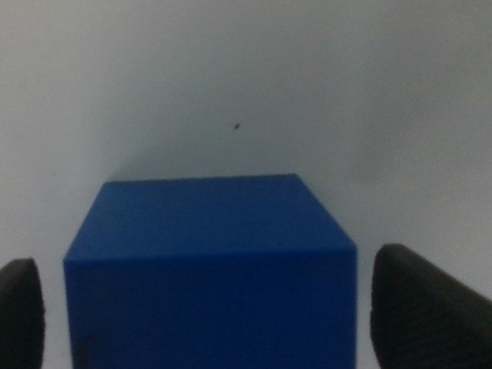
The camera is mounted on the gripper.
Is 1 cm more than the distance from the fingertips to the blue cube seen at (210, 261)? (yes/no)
No.
